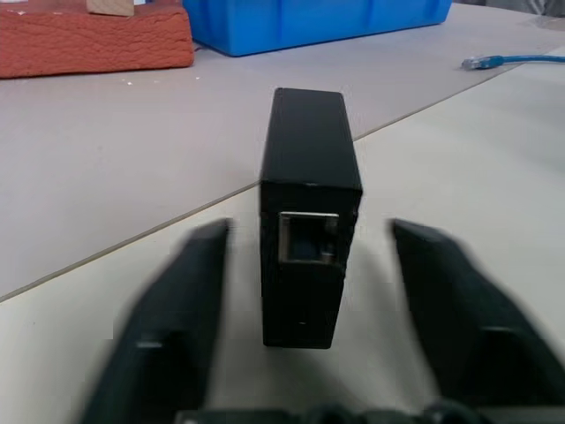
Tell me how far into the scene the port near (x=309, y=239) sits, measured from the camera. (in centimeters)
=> That's 7.9 centimeters.
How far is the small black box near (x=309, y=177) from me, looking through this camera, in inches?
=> It's roughly 2.8 inches from the lens.
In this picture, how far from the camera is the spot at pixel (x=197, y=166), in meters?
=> The camera is 0.174 meters from the spot at pixel (x=197, y=166).
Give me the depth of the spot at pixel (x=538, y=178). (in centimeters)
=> Maybe 16.8 centimeters.
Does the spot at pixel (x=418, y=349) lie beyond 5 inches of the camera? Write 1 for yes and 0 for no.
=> 0
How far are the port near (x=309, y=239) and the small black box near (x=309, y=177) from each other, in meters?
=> 0.016 meters or so.
